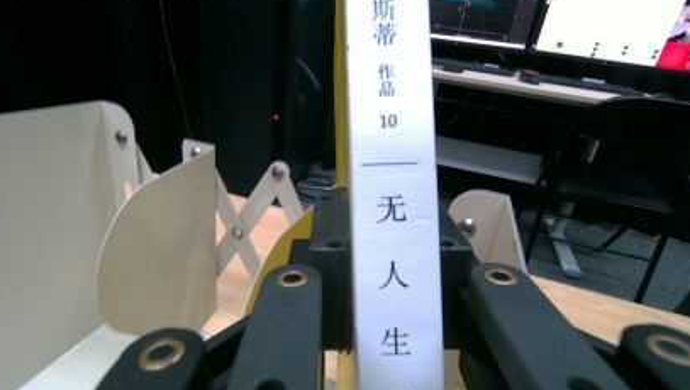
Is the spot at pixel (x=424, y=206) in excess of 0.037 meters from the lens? yes
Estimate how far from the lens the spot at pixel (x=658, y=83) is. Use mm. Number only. 1567
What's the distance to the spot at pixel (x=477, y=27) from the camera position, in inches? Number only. 66.5
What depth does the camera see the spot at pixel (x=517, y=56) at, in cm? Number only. 169.4
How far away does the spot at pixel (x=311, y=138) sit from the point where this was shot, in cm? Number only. 192.1
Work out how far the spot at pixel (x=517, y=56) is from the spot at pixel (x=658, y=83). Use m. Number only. 0.577
